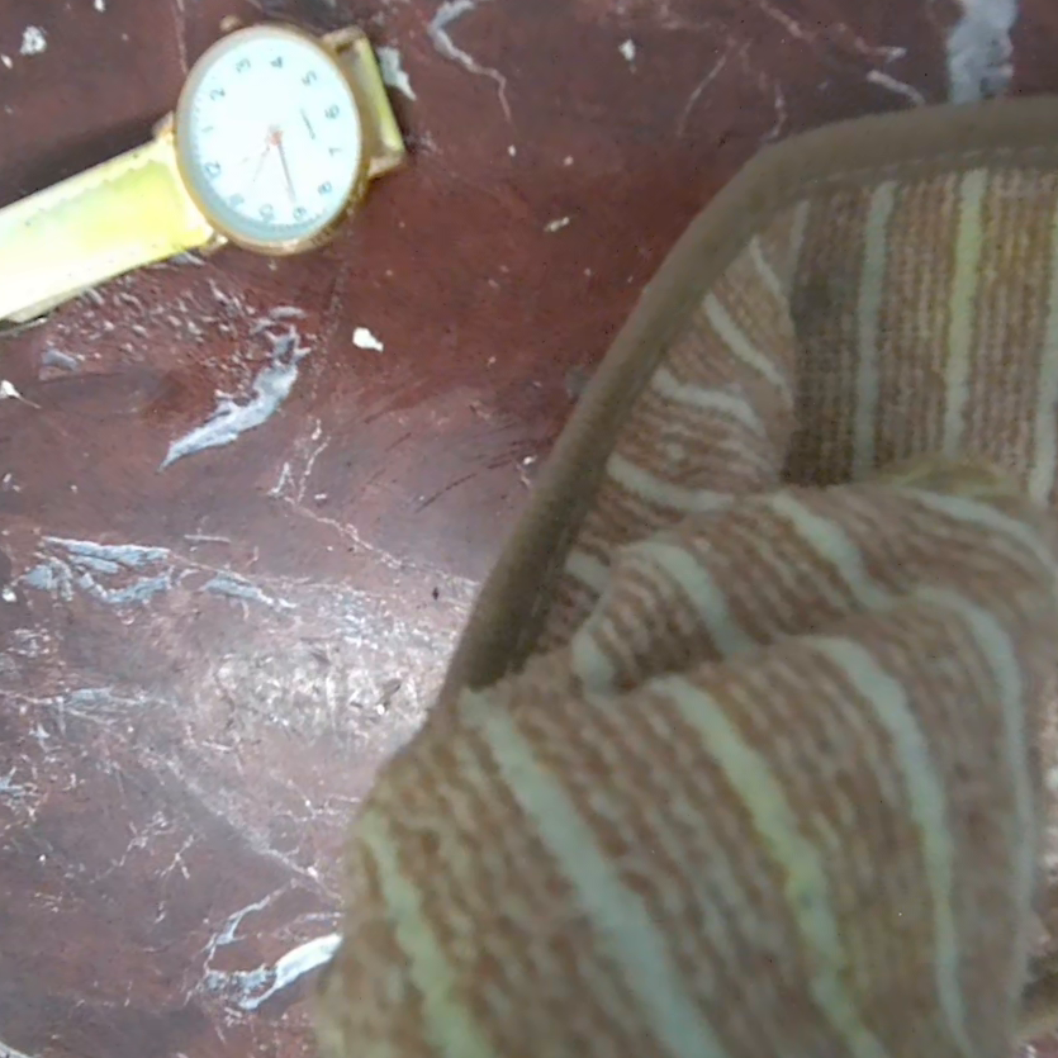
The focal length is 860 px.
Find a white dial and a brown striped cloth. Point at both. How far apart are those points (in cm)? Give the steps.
White dial: pixel (267, 105), depth ~ 13.2 cm
Brown striped cloth: pixel (977, 349), depth ~ 13.7 cm
Offset in the image plane ~ 11.8 cm
Depth offset = 13.7 - 13.2 = 0.5 cm
Total distance = sqrt(offset in the image plane**2 + depth offset**2) = sqrt(11.8**2 + 0.5**2) = 11.8 cm
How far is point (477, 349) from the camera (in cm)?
14.7
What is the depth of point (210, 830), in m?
0.188
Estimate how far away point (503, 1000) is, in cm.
6.4
